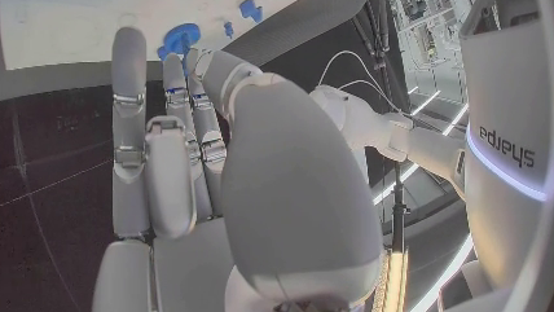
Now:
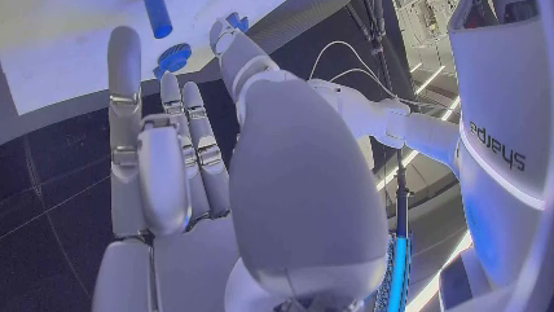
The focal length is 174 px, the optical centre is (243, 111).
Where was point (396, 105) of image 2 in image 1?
[400, 118]
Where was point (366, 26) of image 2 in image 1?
[370, 41]
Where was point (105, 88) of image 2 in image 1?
[105, 62]
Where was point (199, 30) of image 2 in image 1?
[213, 10]
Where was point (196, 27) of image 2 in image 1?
[210, 7]
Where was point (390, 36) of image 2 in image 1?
[391, 56]
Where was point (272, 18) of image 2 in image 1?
[284, 16]
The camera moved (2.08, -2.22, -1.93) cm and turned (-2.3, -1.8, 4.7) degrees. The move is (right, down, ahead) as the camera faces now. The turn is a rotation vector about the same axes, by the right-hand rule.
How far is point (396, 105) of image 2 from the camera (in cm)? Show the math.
Same point in image 1: (400, 118)
Lens distortion: too large to triangulate
Depth ≈ 39.5 cm
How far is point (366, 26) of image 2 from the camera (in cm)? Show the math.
Same point in image 1: (370, 41)
Lens distortion: too large to triangulate
Depth ≈ 58.6 cm
